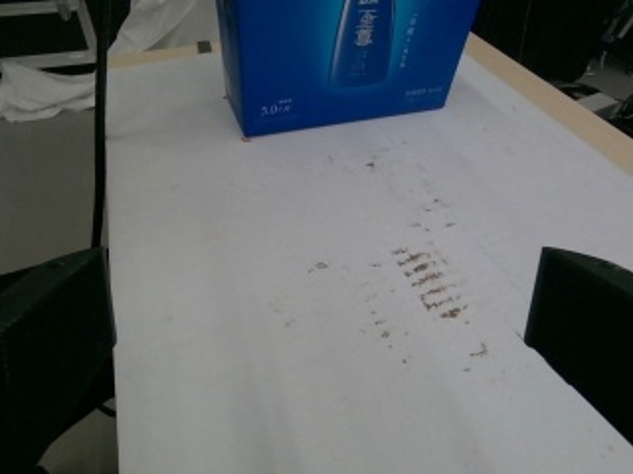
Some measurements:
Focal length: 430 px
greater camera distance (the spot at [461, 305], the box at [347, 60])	box at [347, 60]
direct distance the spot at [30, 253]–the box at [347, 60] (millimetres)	1114
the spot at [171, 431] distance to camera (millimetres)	253
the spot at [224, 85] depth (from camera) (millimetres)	541
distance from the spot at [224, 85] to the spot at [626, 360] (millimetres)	539
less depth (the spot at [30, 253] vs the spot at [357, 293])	spot at [357, 293]
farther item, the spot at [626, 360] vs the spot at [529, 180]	spot at [529, 180]
